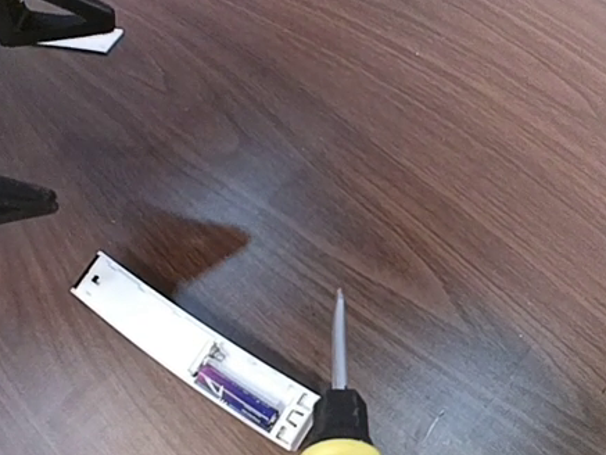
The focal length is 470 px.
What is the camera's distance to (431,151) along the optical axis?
28.2 cm

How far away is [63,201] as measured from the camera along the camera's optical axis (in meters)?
0.30

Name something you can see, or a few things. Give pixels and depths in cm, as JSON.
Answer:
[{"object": "remote control", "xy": [153, 326], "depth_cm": 22.9}, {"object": "yellow-handled screwdriver", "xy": [339, 447], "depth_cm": 8.8}]

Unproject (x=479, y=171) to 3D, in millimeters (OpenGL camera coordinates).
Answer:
(107, 34, -271)

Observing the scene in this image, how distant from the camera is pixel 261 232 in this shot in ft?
0.89

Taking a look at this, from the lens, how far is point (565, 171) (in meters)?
0.26

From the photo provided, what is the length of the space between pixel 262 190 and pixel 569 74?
241mm

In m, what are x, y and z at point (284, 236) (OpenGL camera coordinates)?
(-0.010, -0.005, -0.268)

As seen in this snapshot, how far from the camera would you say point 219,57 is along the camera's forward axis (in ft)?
1.13

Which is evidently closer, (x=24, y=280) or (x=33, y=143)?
(x=24, y=280)

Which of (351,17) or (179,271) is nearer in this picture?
(179,271)

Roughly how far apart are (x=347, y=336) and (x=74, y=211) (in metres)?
0.20

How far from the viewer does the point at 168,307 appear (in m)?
0.23

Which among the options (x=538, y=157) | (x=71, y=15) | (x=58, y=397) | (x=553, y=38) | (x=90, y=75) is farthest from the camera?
(x=90, y=75)

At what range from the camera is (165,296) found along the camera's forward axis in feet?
0.86

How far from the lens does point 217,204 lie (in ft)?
0.93

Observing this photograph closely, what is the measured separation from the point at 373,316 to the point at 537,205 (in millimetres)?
119

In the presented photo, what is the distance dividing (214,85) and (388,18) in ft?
0.48
